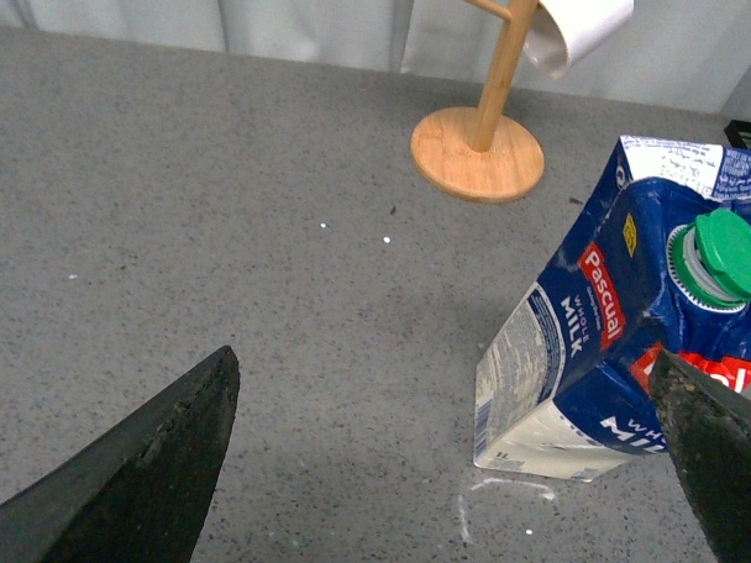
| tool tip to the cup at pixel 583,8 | 36.4 cm. |
